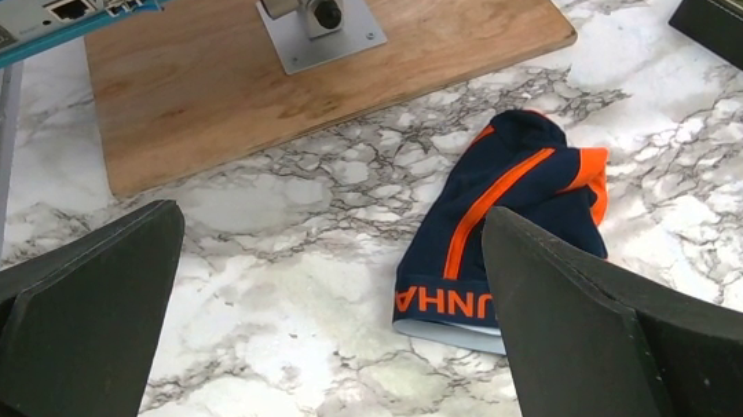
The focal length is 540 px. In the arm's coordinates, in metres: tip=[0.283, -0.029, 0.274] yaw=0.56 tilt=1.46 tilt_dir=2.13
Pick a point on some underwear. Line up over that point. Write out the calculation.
Underwear: at (519, 167)
Going straight down, the gripper lands at: (351, 391)
Offset right in the image ≈ 0.121 m
Offset up in the image ≈ 0.133 m
Image right, in the arm's axes = (cos(yaw), sin(yaw)) = (cos(0.56), sin(0.56)) = (0.847, 0.531)
Image up, in the arm's axes = (-sin(yaw), cos(yaw)) = (-0.531, 0.847)
Move = offset right · image right + offset up · image up = 0.121 · (0.847, 0.531) + 0.133 · (-0.531, 0.847) = (0.032, 0.177) m
New position = tip + move = (0.283, -0.029) + (0.032, 0.177) = (0.315, 0.148) m
Length of the move = √(0.032² + 0.177²) = 0.180 m
Already lined up (within 0.02 m)? 0.180 ≥ 0.02, so no
